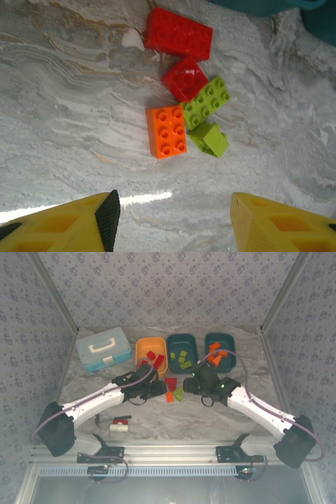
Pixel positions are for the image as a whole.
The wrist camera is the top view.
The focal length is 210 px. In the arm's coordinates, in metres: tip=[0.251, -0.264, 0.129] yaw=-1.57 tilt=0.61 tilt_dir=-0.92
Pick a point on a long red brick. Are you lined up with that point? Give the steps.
Long red brick: pixel (178, 34)
Going straight down, the gripper lands at: (114, 154)
Offset right in the image ≈ 0.055 m
Offset up in the image ≈ 0.110 m
Image right, in the arm's axes = (cos(yaw), sin(yaw)) = (cos(-1.57), sin(-1.57)) = (0.001, -1.000)
Image up, in the arm's axes = (-sin(yaw), cos(yaw)) = (1.000, 0.001)
Move = offset right * image right + offset up * image up = 0.055 * (0.001, -1.000) + 0.110 * (1.000, 0.001) = (0.110, -0.055) m
Goal = tip + move = (0.251, -0.264) + (0.110, -0.055) = (0.361, -0.319) m
Distance to move = sqrt(0.110^2 + (-0.055)^2) = 0.123 m
Lined up (within 0.02 m)? 0.123 >= 0.02, so no
